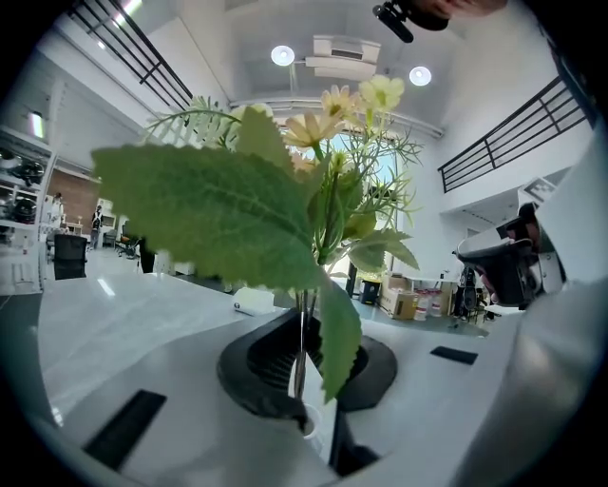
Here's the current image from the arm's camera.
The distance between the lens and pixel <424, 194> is 3.17 m.
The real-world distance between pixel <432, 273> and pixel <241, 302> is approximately 4.54 m.
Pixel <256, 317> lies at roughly 0.48 m from the camera.
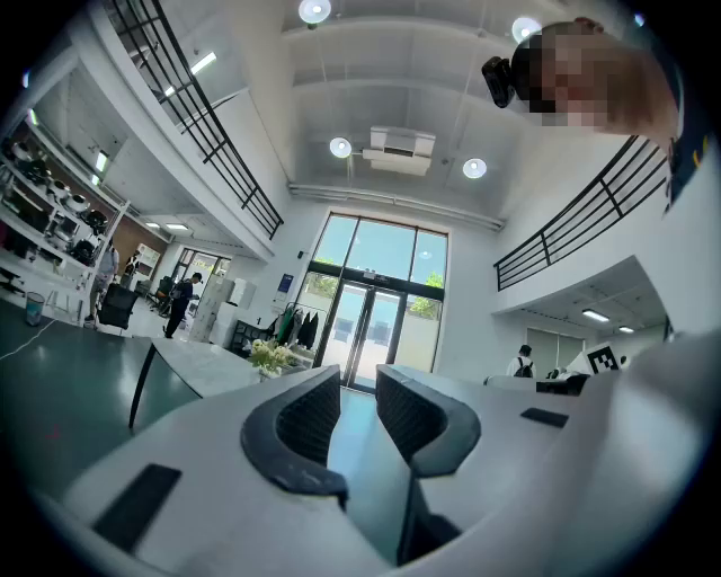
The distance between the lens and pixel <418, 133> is 2.98 m.
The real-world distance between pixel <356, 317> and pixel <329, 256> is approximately 1.90 m.
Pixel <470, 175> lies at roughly 3.21 m from the camera.
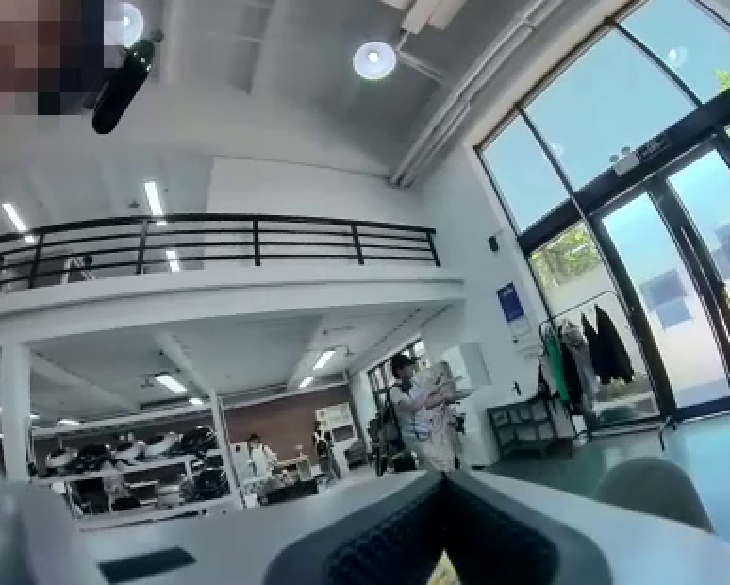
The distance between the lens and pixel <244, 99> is 4.47 m.
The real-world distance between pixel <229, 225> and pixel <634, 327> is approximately 4.91 m.
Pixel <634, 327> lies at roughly 2.10 m from the camera.
